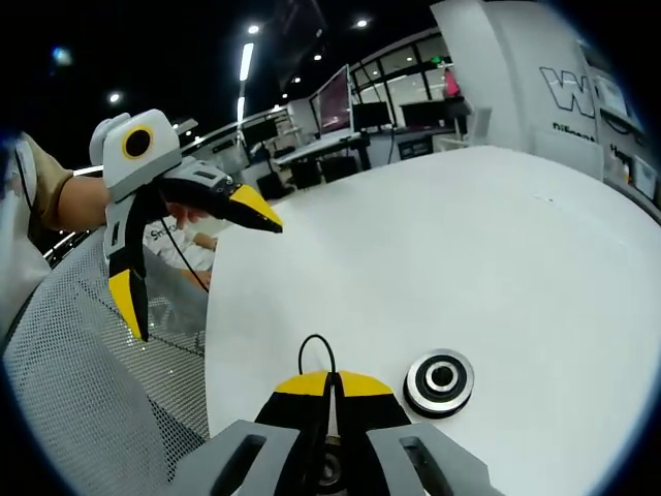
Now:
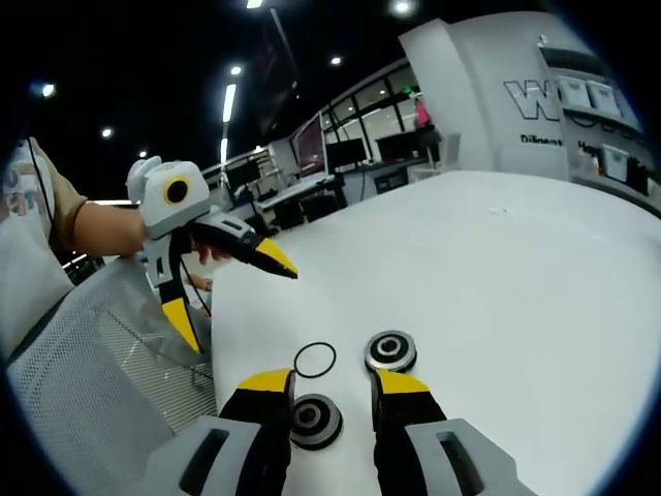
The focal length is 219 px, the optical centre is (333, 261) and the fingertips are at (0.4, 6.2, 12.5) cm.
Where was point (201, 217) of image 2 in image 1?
[171, 171]
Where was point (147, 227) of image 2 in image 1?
[109, 189]
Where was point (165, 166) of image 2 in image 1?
[131, 118]
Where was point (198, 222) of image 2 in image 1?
[167, 177]
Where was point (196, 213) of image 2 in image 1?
[164, 167]
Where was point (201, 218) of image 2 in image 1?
[171, 172]
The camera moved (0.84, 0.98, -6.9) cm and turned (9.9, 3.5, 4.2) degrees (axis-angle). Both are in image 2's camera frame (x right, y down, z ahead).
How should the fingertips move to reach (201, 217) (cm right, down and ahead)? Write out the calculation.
Match in image 1: (171, 171)
Lens distortion: too large to triangulate
Depth ≈ 20.0 cm
Right of the camera ≈ -14.1 cm
Down from the camera ≈ -4.7 cm
Offset = (right, down, depth) - fingertips = (-14.1, -4.7, 20.0) - (0.4, 6.2, 12.5) = (-14.5, -10.9, 7.5) cm
Would the fingertips close on that exact spot? no
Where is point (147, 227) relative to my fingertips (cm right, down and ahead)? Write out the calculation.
Match in image 1: (109, 189)
Lens distortion: too large to triangulate
Depth ≈ 14.6 cm
Right of the camera ≈ -17.3 cm
Down from the camera ≈ -3.1 cm
Offset = (right, down, depth) - fingertips = (-17.3, -3.1, 14.6) - (0.4, 6.2, 12.5) = (-17.7, -9.3, 2.1) cm
Would the fingertips close on that exact spot? no
